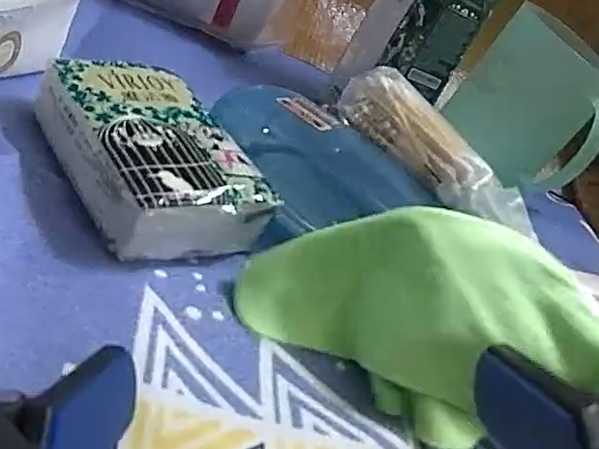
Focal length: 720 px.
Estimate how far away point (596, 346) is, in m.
0.196
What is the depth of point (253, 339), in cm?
19.7
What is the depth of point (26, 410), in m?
0.095
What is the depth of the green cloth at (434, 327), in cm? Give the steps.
True size ≈ 6.4 cm
Edges: (381, 410), (502, 225)
Size in the image = sqrt((502 - 381)^2 + (410 - 225)^2) = 221 px
Distance = focal length * true size / size in the image = 720 * 6.4 / 221 = 20.9 cm
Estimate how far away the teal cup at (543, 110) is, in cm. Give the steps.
True size ≈ 9.0 cm
Edges: (480, 60), (597, 153)
Size in the image = sqrt((597 - 480)^2 + (153 - 60)^2) = 149 px
Distance = focal length * true size / size in the image = 720 * 9.0 / 149 = 43.5 cm
